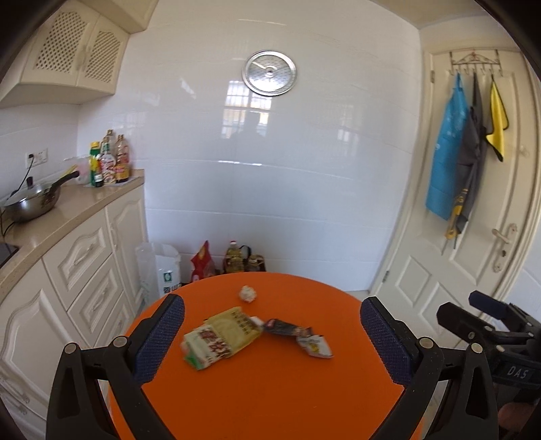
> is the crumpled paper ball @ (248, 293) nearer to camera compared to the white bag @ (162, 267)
yes
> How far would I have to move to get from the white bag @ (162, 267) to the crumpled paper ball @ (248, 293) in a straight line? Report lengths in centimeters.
90.8 centimeters
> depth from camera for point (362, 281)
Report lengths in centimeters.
194.6 centimeters
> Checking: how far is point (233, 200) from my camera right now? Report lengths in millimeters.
1411 millimeters
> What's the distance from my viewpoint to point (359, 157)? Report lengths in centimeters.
139.6 centimeters
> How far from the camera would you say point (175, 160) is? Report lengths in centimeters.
121.9 centimeters
